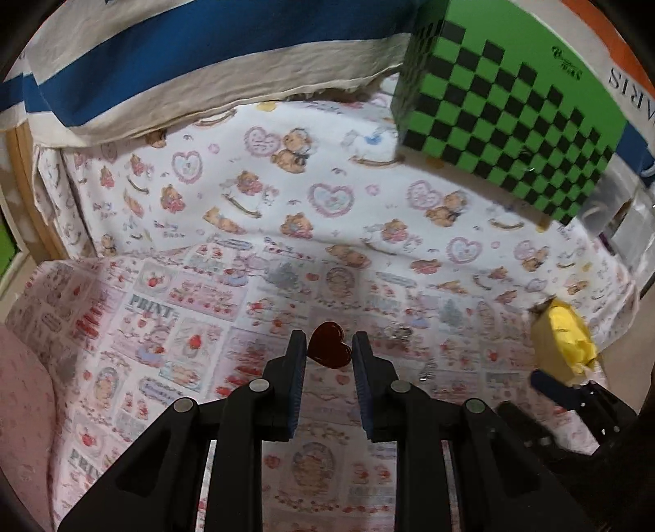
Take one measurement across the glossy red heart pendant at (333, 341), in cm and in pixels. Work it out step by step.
Physical size ≈ 2.2 cm
Edge pixels: (322, 365), (341, 327)
Size in the image = √((341 - 322)² + (365 - 327)²) = 42 px
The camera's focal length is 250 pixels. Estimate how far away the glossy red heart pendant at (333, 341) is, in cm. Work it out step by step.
Depth = focal length × physical size / size in the image = 250 × 2.2 / 42 = 13.1 cm
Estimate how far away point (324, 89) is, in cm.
16.3
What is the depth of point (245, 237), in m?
0.244
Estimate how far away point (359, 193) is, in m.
0.189
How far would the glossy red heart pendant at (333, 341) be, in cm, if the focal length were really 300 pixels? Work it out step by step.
Depth = focal length × physical size / size in the image = 300 × 2.2 / 42 = 15.7 cm
